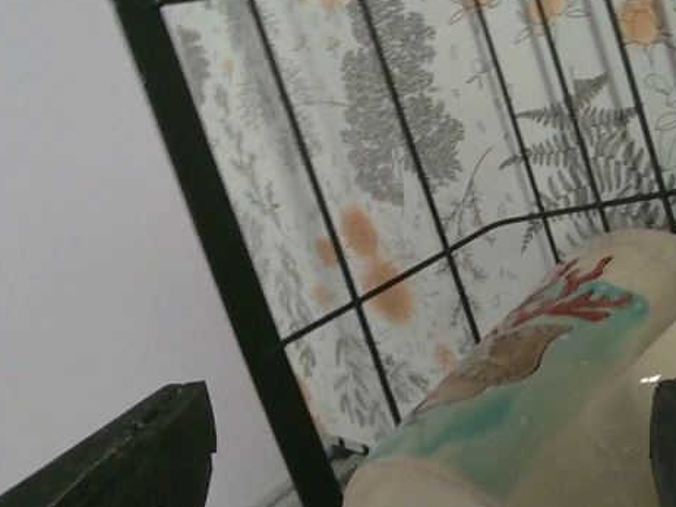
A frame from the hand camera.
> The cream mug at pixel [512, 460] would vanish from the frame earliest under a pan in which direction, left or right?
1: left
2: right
1
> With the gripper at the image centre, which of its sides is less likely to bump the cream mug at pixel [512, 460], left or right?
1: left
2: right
1
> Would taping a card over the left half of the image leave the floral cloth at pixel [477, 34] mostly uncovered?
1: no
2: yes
2
